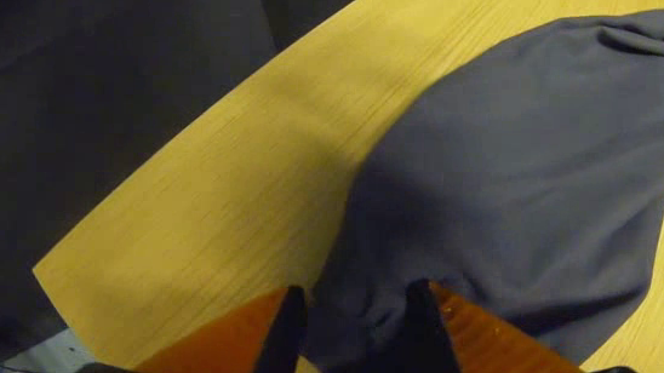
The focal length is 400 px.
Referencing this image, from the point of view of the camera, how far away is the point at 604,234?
0.14 m

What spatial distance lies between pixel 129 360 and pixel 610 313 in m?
0.20

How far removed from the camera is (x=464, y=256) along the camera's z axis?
143mm

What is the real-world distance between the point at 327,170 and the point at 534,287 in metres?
0.10

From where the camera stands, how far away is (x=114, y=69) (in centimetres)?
43.8

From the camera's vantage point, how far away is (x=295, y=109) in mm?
191

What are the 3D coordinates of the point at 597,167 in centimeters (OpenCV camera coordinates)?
(12.5, -0.6, 15.2)

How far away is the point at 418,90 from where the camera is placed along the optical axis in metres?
0.19

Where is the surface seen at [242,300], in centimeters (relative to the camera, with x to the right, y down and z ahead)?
(-3.5, 5.2, 14.5)

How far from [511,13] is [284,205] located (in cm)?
21.1

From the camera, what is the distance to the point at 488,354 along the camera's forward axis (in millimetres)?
91

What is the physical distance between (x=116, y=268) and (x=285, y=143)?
0.10 meters

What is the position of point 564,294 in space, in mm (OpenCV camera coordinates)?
(88, 52, 127)

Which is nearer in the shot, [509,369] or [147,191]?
[509,369]

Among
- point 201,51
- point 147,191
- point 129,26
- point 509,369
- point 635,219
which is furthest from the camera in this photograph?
point 201,51

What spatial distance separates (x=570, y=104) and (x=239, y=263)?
185 mm

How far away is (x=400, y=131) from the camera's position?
0.18 meters

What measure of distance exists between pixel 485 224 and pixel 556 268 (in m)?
0.04

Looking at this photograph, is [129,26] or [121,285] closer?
[121,285]

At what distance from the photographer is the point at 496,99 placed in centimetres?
18.0

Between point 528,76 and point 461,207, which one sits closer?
point 461,207

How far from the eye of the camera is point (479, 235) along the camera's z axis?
0.15 metres

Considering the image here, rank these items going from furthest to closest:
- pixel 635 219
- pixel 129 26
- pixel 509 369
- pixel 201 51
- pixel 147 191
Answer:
pixel 201 51, pixel 129 26, pixel 147 191, pixel 635 219, pixel 509 369
